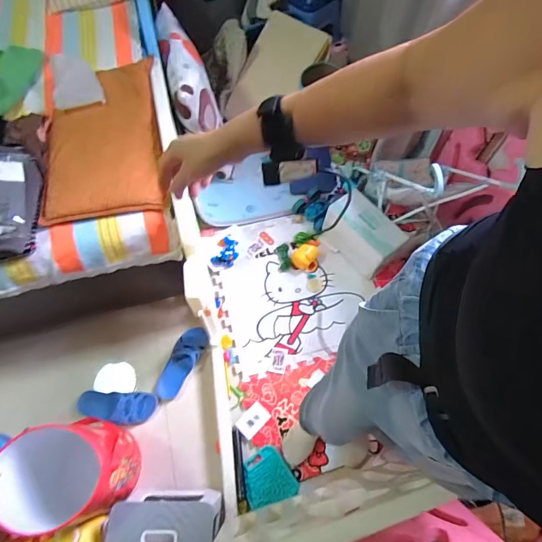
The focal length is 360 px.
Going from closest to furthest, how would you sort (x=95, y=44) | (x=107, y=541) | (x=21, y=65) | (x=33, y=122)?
1. (x=107, y=541)
2. (x=33, y=122)
3. (x=21, y=65)
4. (x=95, y=44)

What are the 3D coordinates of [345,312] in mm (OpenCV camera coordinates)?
(283, 158, 1390)

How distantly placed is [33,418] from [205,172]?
130.5cm

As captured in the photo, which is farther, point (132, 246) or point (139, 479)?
point (139, 479)

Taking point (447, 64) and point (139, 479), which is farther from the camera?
point (139, 479)

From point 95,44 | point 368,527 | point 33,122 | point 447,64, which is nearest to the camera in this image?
point 447,64

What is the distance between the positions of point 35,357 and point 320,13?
2.085 metres

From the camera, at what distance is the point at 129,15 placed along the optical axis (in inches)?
52.36

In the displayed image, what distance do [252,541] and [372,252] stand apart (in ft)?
2.953

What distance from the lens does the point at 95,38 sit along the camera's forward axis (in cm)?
138.0

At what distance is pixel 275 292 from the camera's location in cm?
142.6

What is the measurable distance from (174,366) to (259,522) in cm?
57.2

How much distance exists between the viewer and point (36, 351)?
4.540ft

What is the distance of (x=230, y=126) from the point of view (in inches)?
16.34

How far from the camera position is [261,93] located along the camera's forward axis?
164.4 centimetres

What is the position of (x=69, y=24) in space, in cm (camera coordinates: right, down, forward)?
(-74.6, -91.0, 135.0)

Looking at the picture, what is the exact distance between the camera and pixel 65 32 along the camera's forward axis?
1.349 meters

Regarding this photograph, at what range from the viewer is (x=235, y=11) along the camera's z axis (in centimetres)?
204.8

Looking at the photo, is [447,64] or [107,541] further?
[107,541]

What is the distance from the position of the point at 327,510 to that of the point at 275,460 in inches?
15.52

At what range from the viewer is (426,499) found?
2.157ft

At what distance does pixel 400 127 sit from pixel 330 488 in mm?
961

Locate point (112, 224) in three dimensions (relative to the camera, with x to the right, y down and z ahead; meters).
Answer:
(-0.412, -0.120, 0.946)
